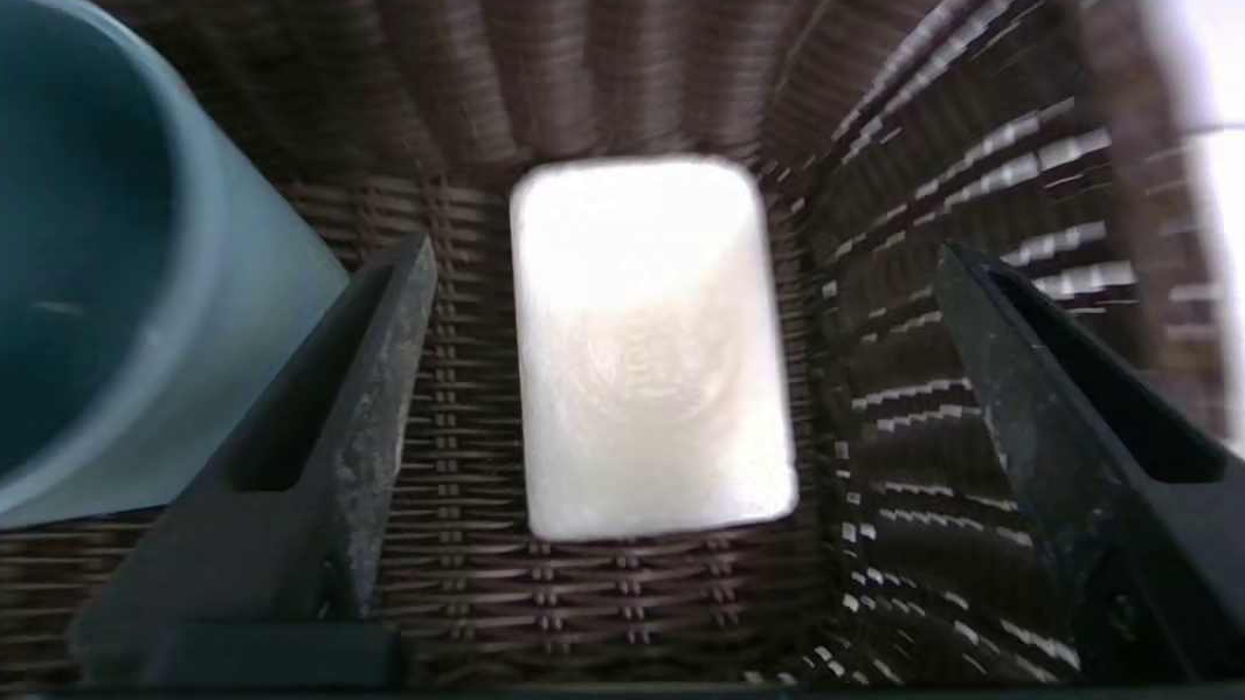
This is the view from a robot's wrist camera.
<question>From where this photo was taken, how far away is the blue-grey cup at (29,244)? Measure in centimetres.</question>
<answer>14.3 cm.</answer>
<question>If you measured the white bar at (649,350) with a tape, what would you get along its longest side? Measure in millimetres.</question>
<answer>87 mm.</answer>
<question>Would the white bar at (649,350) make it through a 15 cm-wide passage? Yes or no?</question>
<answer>Yes.</answer>
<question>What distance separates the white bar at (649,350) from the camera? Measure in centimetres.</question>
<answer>17.2 cm.</answer>
